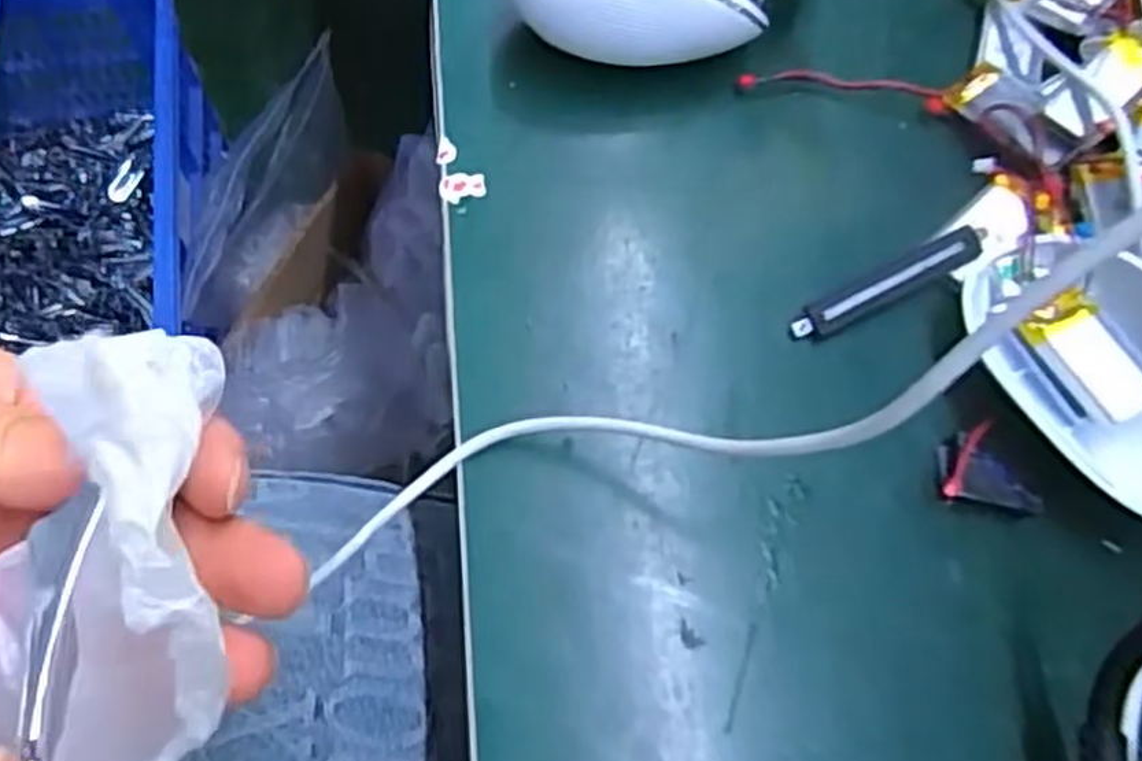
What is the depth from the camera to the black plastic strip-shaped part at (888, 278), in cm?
28.9
